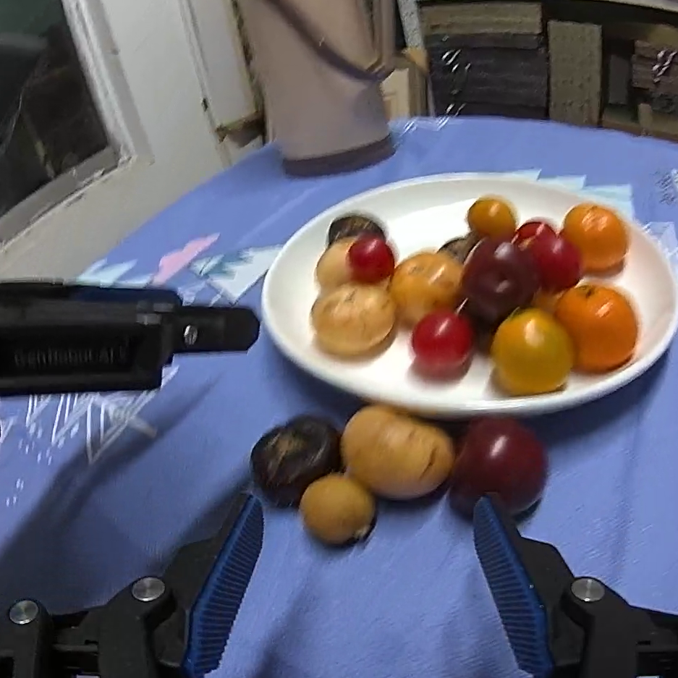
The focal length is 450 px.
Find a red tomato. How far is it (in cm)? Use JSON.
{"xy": [443, 336], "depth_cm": 20.8}
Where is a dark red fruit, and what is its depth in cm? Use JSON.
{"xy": [500, 459], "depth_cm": 15.7}
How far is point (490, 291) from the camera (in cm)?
19.6
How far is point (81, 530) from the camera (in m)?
0.202
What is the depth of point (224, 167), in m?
1.469
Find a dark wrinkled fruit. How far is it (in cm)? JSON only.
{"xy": [294, 453], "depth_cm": 19.2}
